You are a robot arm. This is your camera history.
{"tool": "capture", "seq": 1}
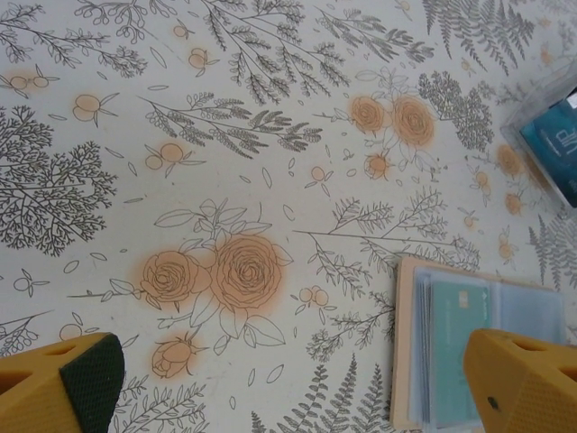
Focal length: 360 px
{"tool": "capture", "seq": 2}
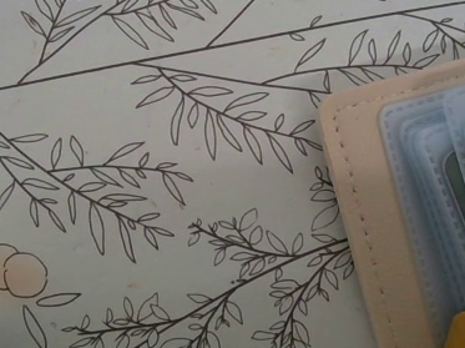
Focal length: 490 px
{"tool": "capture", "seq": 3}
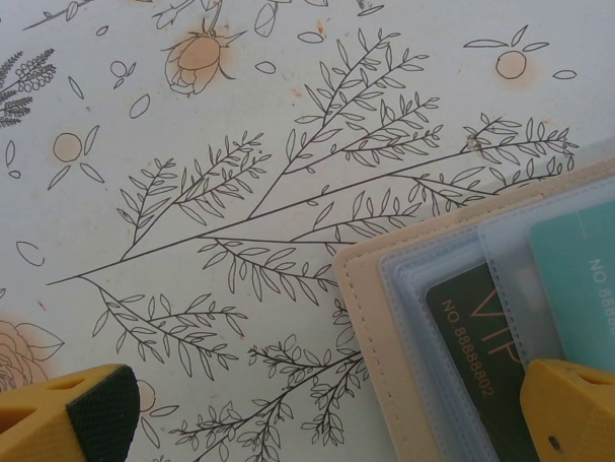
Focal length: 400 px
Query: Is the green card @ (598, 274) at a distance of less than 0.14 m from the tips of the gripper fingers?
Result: yes
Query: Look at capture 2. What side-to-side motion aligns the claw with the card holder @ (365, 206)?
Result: 0.032 m right
